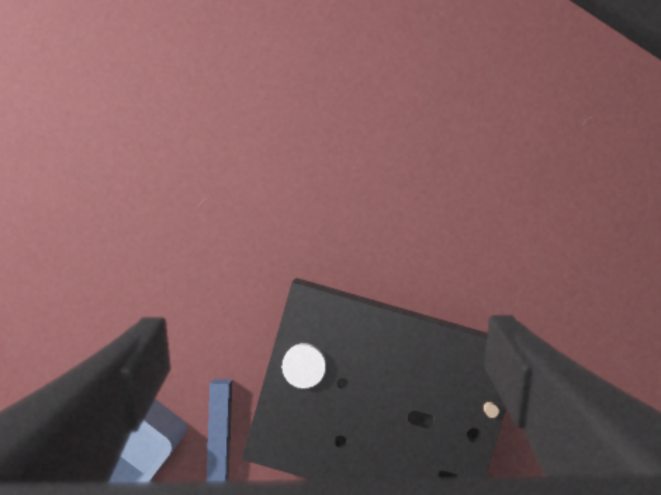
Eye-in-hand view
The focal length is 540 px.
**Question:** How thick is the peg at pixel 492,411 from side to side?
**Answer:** 10 mm

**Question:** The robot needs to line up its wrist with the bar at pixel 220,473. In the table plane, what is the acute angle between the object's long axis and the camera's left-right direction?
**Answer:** 88 deg

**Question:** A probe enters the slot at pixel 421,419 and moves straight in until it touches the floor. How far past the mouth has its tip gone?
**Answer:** 11 mm

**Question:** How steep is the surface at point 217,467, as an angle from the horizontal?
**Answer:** 1 deg

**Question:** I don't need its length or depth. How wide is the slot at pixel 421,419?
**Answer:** 12 mm

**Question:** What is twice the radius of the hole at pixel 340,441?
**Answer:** 11 mm

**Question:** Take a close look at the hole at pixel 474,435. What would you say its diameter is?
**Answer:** 13 mm

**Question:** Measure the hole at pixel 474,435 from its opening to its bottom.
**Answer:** 15 mm

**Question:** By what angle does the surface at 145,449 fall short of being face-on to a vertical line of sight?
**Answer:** 0 deg

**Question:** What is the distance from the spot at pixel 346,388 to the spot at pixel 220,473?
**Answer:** 141 mm

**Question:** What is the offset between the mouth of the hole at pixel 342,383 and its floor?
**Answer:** 5 mm

